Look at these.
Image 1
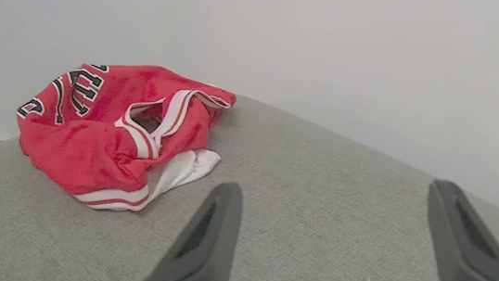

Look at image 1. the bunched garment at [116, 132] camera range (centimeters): 41.8
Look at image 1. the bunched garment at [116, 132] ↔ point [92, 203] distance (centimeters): 6.3
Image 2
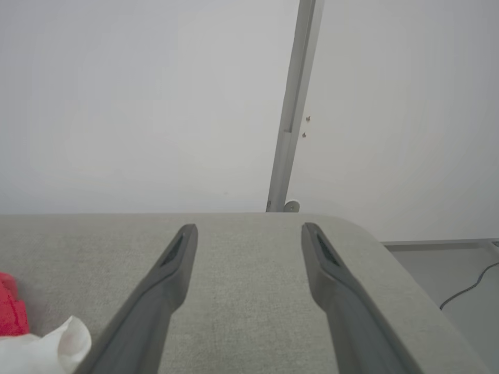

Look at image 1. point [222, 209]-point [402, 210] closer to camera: point [222, 209]
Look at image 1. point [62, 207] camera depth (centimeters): 41.5
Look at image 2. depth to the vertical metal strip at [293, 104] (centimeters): 57.0
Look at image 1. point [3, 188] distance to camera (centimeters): 44.9
